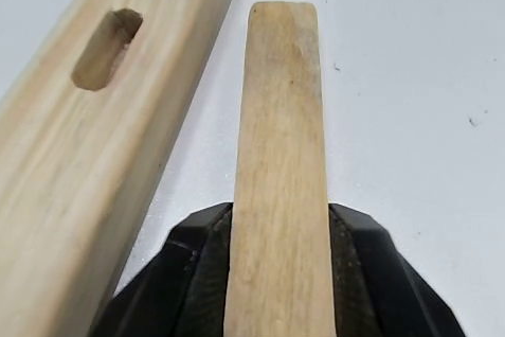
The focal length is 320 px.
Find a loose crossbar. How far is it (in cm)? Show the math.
Position in the image: (276, 184)
Edges: (234, 195), (326, 195)
Span in the image = 326 - 234 = 92 px
Actual span ≈ 2.6 cm
Distance = focal length * actual span / span in the image = 320 * 2.6 / 92 = 9.0 cm
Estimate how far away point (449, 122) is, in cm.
12.0
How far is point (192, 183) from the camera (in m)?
0.103
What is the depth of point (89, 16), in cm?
10.9
